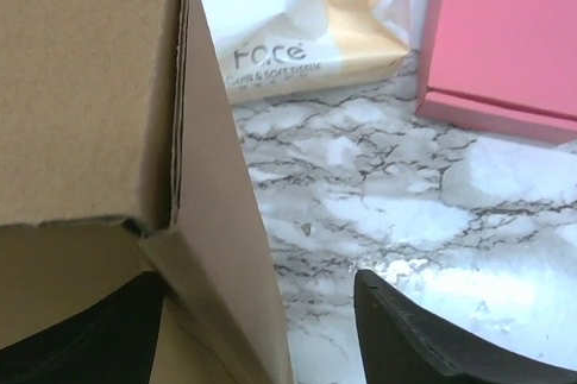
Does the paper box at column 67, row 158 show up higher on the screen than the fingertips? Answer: Yes.
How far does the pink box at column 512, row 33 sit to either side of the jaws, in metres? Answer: Probably 0.126m right.
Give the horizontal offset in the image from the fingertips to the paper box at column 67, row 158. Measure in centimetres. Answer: It comes to 3.7cm left.
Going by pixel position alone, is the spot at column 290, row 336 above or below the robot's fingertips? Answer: The spot at column 290, row 336 appears below the robot's fingertips in the picture.
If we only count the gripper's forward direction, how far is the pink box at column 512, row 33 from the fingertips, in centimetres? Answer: It's 14.0cm.
